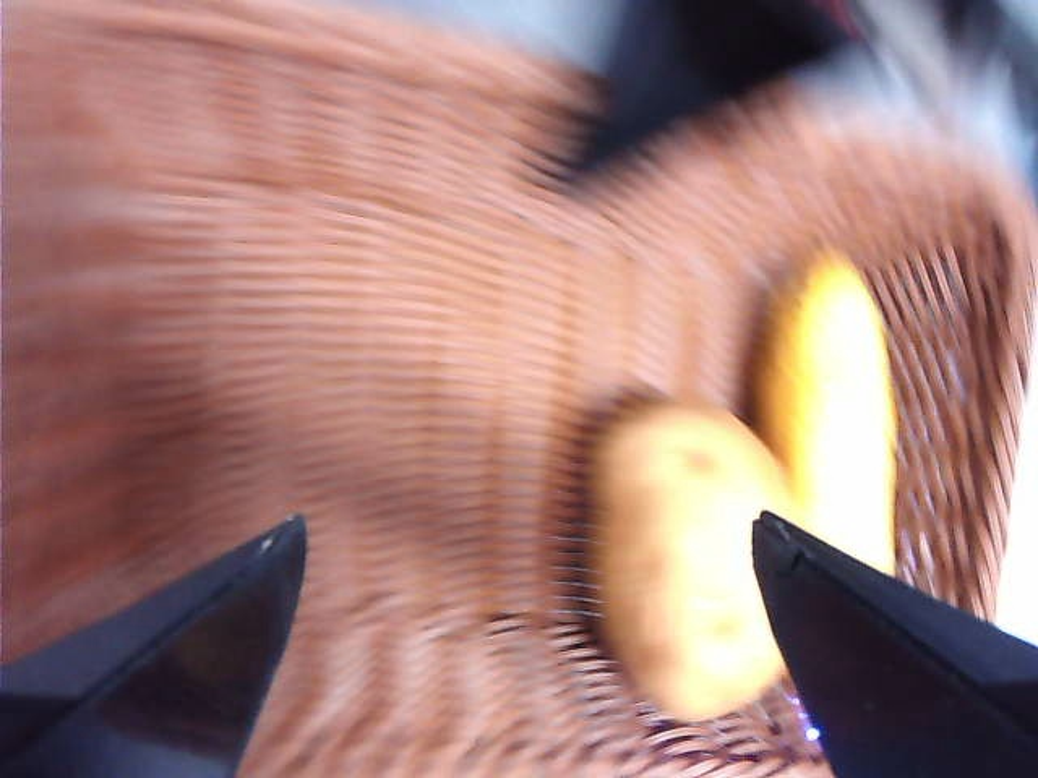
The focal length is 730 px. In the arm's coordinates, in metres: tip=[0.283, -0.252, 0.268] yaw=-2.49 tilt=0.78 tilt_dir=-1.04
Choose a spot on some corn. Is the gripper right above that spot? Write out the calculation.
Corn: pixel (831, 406)
Spot straight below the gripper: (495, 611)
Error right in the picture ≈ 0.102 m
Error up in the picture ≈ 0.058 m
Picture right, in the arm's axes = (cos(yaw), sin(yaw)) = (cos(-2.49), sin(-2.49)) = (-0.795, -0.606)
Picture up, in the arm's axes = (-sin(yaw), cos(yaw)) = (0.606, -0.795)
Move = error right × picture right + error up × picture up = 0.102 × (-0.795, -0.606) + 0.058 × (0.606, -0.795) = (-0.046, -0.108) m
Target = tip + move = (0.283, -0.252) + (-0.046, -0.108) = (0.237, -0.360) m
Length of the move = √((-0.046)² + (-0.108)²) = 0.117 m
Lined up (within 0.02 m)? 0.117 ≥ 0.02, so no
